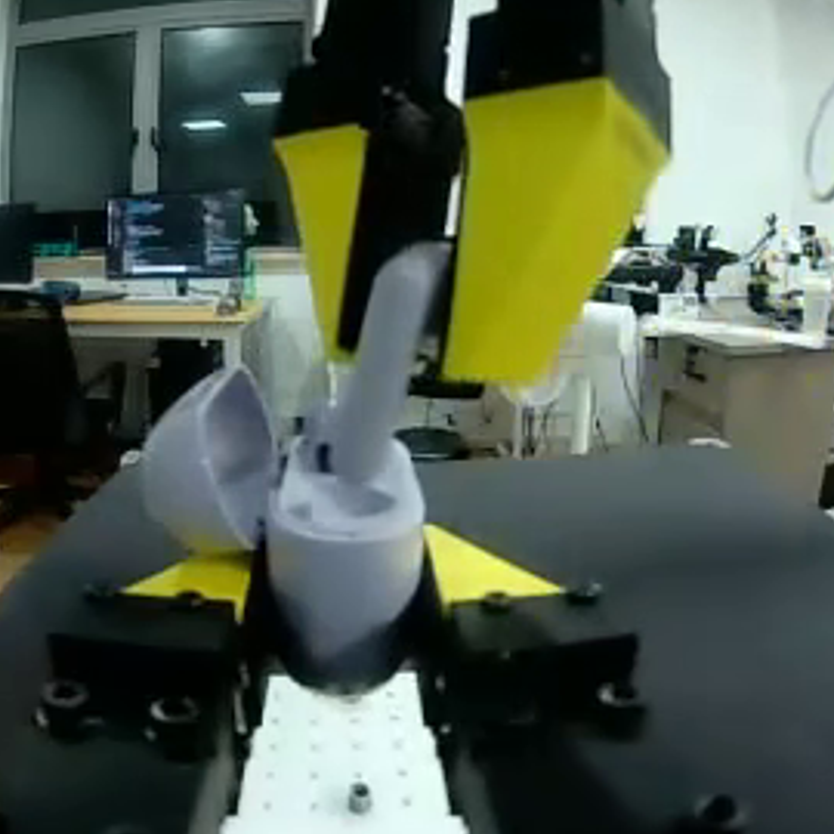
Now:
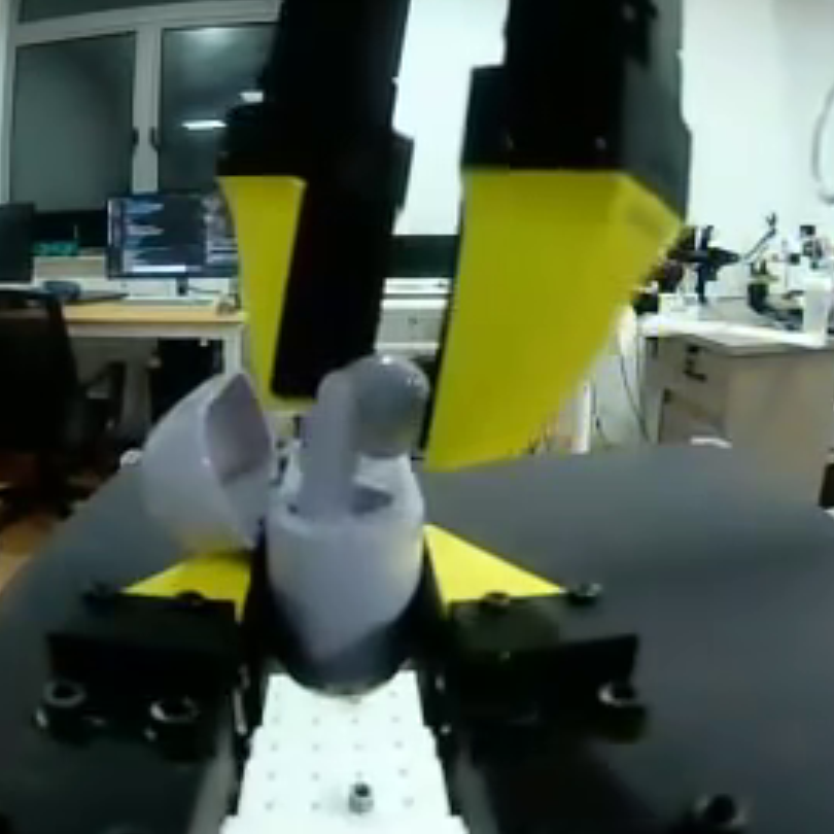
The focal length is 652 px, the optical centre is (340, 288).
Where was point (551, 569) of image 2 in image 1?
[551, 569]
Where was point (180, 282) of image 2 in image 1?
[180, 283]
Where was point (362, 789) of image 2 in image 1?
[361, 789]
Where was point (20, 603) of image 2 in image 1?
[20, 603]
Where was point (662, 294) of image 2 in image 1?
[661, 295]
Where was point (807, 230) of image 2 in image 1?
[807, 230]
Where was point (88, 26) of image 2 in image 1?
[88, 26]
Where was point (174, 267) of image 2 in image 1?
[174, 267]
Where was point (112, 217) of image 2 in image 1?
[112, 218]
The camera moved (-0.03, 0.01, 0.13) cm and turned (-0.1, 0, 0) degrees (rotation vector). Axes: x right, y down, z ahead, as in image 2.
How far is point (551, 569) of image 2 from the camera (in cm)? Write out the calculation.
In image 1: (551, 569)
Lens distortion: too large to triangulate
Depth ≈ 42.6 cm
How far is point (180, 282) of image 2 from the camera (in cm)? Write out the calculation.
In image 1: (180, 283)
Lens distortion: small
Corrected for the turn = (180, 283) rotated by (0.1, 0, 0) degrees = (180, 282)
Parallax in x = 180 − 180 = 0 px, too small to triangulate
Depth ≈ 245.9 cm
